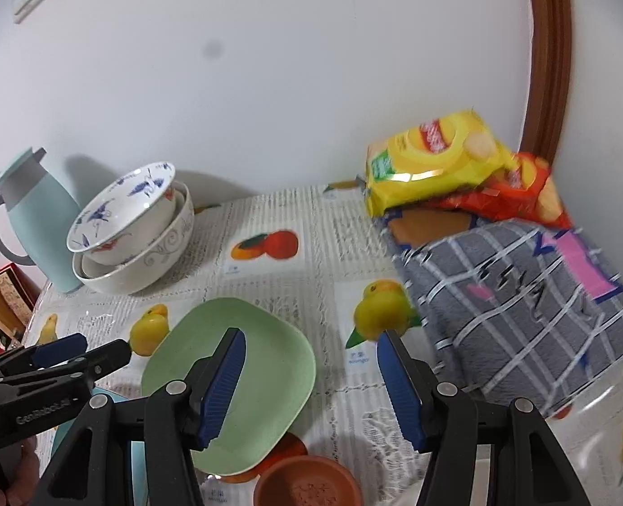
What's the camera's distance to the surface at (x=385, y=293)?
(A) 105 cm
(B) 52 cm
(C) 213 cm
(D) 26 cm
D
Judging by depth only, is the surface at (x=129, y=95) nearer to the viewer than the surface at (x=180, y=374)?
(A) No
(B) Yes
A
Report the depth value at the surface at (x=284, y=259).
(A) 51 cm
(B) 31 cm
B
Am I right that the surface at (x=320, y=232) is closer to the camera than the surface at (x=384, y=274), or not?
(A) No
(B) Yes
A
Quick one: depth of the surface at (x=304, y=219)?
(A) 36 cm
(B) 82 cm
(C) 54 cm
A
